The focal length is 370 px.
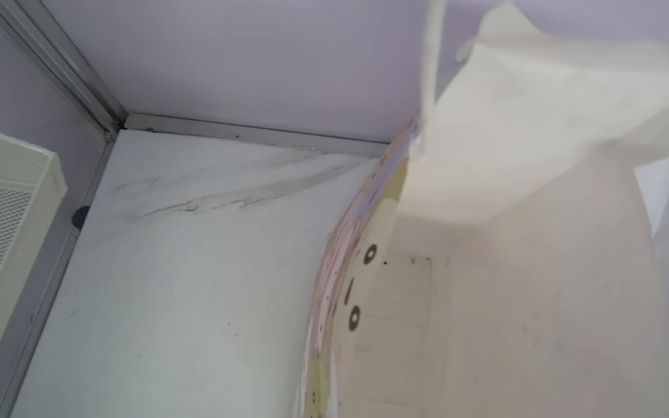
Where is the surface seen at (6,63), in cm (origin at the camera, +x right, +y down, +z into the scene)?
(-31.0, -12.8, 36.8)

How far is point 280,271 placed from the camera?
0.399 meters

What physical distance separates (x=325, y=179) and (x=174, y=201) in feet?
0.576

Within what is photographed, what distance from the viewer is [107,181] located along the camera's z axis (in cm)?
45.3

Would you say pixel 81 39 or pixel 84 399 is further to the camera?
pixel 81 39

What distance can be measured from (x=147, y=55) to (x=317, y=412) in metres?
0.426

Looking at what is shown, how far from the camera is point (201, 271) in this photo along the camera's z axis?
403mm

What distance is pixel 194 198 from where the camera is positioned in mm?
439

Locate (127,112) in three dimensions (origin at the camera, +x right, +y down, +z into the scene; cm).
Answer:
(-27.1, -11.6, 50.6)

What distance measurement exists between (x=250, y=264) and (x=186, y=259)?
0.071m

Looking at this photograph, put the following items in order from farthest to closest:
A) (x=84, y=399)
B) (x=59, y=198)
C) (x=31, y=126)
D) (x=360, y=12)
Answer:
(x=31, y=126) > (x=84, y=399) > (x=360, y=12) > (x=59, y=198)

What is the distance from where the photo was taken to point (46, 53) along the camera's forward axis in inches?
15.74

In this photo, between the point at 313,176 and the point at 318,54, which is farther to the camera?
the point at 313,176

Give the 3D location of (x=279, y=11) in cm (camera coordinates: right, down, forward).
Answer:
(-4.8, -16.0, 34.5)

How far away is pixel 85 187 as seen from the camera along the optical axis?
45.3cm

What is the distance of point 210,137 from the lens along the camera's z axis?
47.9 cm

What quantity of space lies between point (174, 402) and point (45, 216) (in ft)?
0.644

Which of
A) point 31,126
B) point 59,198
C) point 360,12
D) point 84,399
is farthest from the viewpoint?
point 31,126

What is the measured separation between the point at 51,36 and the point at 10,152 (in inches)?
8.53

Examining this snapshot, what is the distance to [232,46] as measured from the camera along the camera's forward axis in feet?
1.269

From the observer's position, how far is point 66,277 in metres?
0.407

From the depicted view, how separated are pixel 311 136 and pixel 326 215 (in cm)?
10.3

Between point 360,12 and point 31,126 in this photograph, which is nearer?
point 360,12
